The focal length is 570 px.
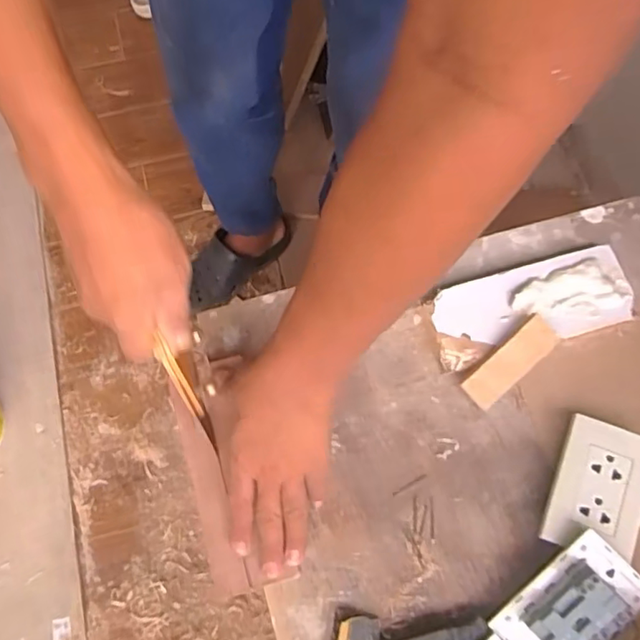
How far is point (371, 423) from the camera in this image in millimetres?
548

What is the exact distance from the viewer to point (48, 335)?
1.069m

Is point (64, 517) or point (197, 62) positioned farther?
point (64, 517)

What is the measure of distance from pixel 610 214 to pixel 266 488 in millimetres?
467

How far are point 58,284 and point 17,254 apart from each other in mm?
113

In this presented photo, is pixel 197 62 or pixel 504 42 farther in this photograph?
pixel 197 62

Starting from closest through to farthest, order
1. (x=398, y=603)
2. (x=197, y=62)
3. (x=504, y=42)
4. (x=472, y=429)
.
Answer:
1. (x=504, y=42)
2. (x=398, y=603)
3. (x=472, y=429)
4. (x=197, y=62)

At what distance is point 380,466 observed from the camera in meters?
0.535

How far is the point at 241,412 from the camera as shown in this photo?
44.0cm

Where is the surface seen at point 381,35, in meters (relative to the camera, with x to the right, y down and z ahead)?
(0.052, -0.246, 0.518)

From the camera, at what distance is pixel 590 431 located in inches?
20.55

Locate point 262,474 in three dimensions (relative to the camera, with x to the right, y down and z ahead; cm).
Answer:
(-4.7, 12.5, 45.5)

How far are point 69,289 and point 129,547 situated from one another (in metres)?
0.509

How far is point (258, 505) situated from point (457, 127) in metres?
0.353

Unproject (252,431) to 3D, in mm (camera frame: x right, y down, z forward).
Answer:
(-53, 88, 442)

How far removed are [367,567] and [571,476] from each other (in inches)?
7.71

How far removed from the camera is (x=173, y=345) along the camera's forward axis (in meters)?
0.412

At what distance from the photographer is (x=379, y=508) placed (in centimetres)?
52.0

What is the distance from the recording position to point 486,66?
208 mm

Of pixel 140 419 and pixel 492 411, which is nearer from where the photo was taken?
pixel 492 411

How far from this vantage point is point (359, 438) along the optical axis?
1.775ft

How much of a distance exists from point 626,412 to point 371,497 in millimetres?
254

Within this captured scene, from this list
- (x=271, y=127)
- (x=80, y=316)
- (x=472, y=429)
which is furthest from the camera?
(x=80, y=316)
